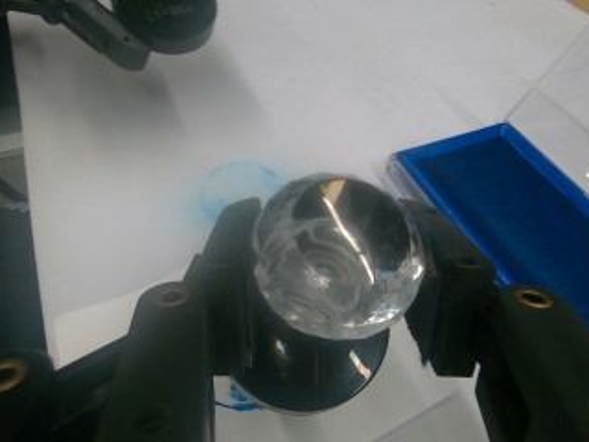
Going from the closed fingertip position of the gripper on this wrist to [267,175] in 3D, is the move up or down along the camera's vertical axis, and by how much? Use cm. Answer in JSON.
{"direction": "up", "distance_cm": 3.2}

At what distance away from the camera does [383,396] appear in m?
0.163

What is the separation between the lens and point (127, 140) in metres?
0.240

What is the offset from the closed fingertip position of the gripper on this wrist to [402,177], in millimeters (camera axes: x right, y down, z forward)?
(52, -31, 114)

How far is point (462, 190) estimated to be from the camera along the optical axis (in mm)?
216

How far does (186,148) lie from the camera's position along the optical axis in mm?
239

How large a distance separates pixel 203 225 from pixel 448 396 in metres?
0.138

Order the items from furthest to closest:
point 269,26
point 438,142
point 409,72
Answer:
point 269,26
point 409,72
point 438,142

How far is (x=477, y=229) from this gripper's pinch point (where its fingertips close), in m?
0.121

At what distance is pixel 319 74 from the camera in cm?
29.3

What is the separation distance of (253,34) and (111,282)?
22.9 cm

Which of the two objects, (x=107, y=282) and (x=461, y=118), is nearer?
(x=107, y=282)

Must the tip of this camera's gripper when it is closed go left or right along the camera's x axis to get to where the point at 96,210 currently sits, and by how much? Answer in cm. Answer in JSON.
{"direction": "left", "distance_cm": 11.2}

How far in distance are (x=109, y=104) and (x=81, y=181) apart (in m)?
0.066

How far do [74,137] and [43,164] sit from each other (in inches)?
0.99

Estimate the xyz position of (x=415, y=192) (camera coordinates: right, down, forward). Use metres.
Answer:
(0.066, -0.016, 0.220)

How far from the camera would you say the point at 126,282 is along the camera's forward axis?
18.5cm

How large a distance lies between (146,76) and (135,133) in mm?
58

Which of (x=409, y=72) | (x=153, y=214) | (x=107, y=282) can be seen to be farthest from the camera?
(x=409, y=72)

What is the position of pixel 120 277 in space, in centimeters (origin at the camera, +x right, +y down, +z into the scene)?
(-8.1, 2.6, 18.7)

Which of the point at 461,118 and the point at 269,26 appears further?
the point at 269,26

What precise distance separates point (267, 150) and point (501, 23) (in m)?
0.275

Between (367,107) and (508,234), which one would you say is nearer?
(508,234)

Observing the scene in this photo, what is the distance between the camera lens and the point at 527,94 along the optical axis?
0.978 feet

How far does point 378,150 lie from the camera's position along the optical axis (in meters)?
0.250

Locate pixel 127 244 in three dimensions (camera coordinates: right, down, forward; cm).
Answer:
(-8.2, 1.1, 19.8)

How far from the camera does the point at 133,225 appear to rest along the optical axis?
8.04 inches
